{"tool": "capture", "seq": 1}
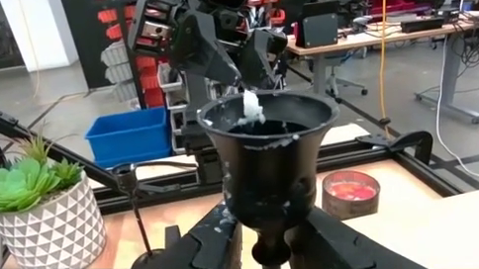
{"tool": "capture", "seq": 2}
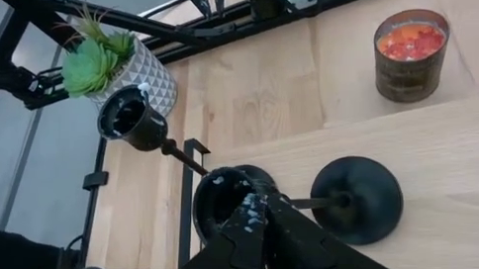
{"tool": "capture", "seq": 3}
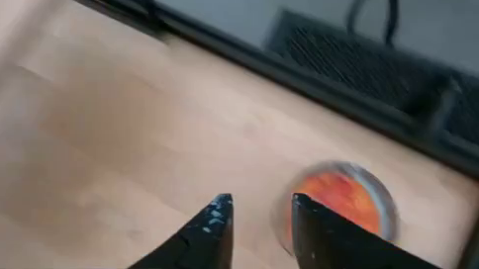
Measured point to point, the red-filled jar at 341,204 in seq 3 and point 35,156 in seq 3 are 0.3 meters apart.
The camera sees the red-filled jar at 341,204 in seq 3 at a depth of 0.2 meters.
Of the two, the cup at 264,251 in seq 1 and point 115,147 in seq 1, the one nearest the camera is the cup at 264,251 in seq 1.
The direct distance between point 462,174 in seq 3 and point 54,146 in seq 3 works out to 0.4 meters.
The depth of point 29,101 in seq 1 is 3.9 meters.
